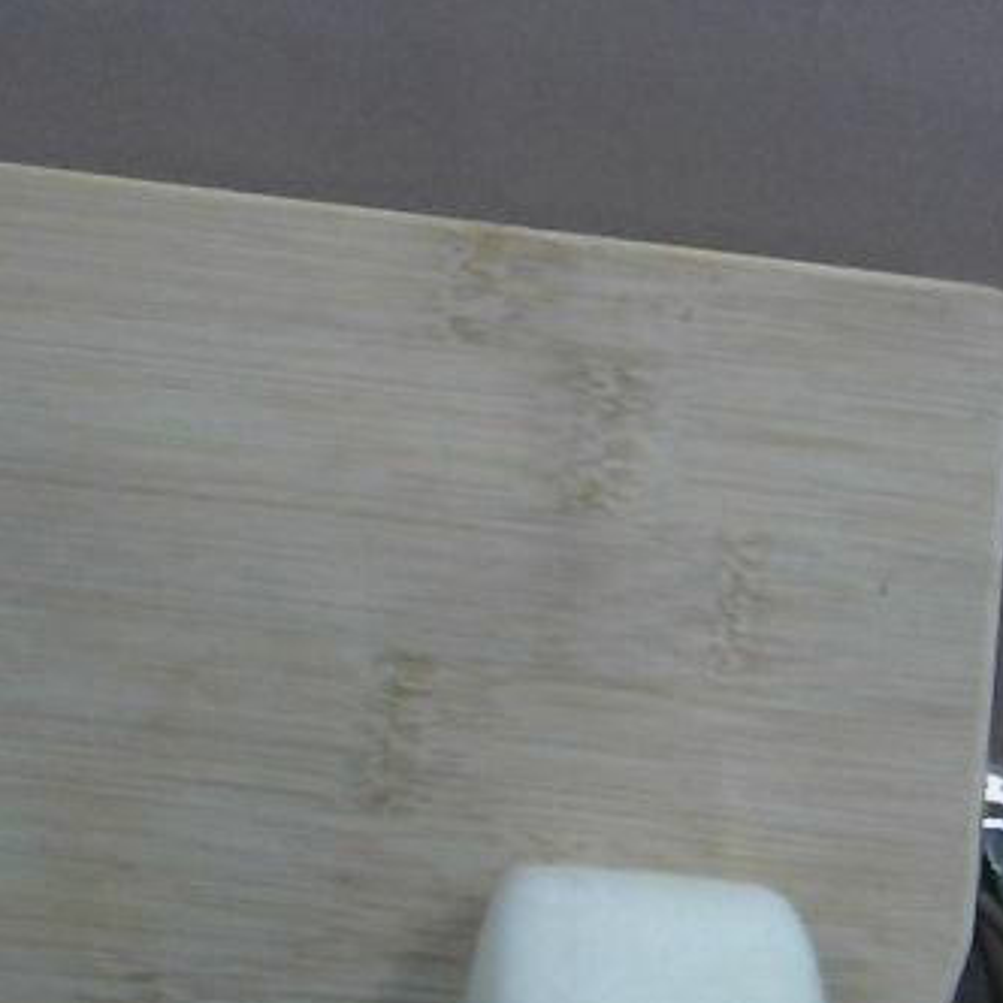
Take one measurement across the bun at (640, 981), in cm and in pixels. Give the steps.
Physical span ≈ 3.6 cm
Edge pixels: (469, 981), (823, 981)
Span in pixels = 823 - 469 = 354 px
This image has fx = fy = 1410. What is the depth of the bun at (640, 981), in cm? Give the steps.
Depth = focal length · physical span / span in pixels = 1410 · 3.6 / 354 = 14.3 cm
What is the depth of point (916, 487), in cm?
17.4
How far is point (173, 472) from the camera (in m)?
0.172
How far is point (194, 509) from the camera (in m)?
0.172
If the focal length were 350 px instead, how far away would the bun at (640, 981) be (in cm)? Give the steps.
Depth = focal length · physical span / span in pixels = 350 · 3.6 / 354 = 3.6 cm
